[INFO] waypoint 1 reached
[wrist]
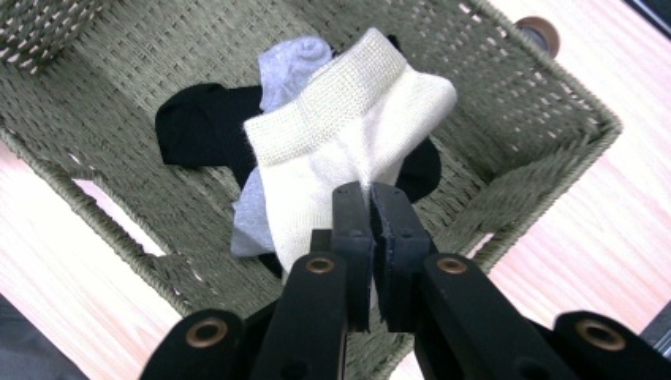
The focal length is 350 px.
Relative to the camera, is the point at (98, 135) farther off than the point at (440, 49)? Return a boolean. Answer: True
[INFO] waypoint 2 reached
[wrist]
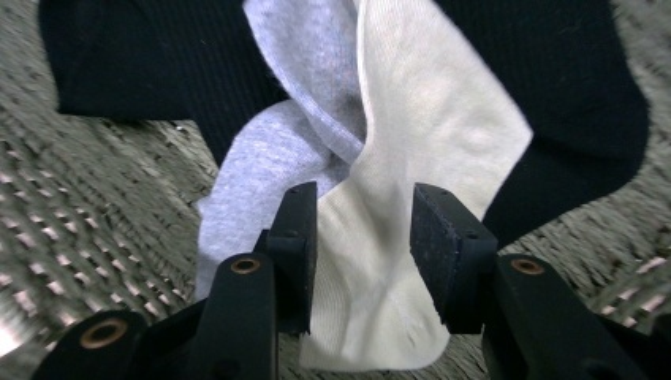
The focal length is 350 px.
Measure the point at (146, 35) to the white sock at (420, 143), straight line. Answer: Around 121 mm, point to point.
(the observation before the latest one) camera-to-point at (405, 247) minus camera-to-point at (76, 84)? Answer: -243 mm.
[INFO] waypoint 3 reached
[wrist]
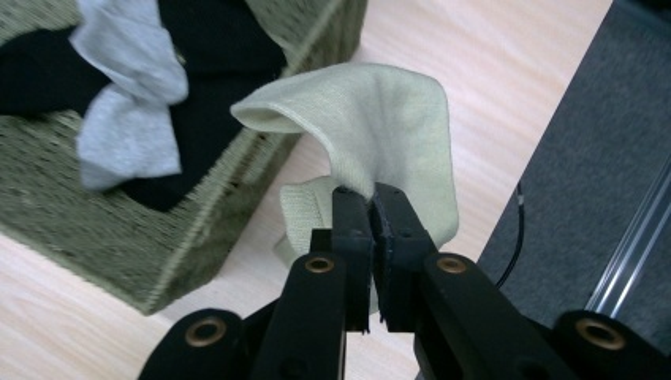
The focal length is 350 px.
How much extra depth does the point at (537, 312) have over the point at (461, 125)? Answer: It's 642 mm deeper.
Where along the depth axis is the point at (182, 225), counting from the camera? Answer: It's about 303 mm away.
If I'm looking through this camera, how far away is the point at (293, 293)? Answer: About 64 mm from the camera.
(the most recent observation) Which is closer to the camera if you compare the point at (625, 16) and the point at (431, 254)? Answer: Pretty sure it's the point at (431, 254).
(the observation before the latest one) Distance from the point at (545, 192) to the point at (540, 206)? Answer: approx 7 mm
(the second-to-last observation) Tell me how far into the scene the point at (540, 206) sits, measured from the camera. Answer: About 147 mm from the camera.
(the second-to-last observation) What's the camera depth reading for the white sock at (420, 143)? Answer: Roughly 111 mm from the viewpoint.
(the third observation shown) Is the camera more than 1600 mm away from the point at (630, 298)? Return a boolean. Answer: False
